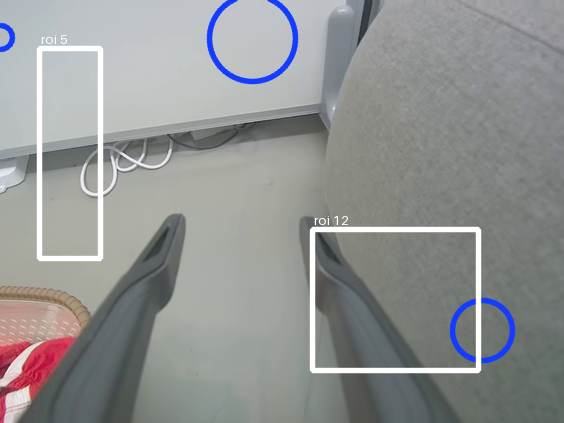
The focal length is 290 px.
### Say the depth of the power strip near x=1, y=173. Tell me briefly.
Depth: 20.3 inches.

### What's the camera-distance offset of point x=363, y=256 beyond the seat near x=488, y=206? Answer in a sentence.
Point x=363, y=256 is farther by 4.6 inches.

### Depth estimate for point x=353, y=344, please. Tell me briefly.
Around 2.6 inches.

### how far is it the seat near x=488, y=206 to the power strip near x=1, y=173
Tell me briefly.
Straight line: 30.7 inches.

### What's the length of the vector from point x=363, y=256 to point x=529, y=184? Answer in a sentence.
The distance is about 5.5 inches.

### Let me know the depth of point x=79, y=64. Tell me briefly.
16.3 inches or so.

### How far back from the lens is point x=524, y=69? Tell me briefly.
Depth: 4.8 inches.

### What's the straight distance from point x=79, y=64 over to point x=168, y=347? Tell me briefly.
Around 17.8 inches, point to point.

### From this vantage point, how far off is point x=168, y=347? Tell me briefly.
13.7 inches or so.

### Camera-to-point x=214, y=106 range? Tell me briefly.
Close to 20.5 inches.

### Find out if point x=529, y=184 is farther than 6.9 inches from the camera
nope

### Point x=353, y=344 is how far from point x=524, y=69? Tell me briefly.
About 5.1 inches.

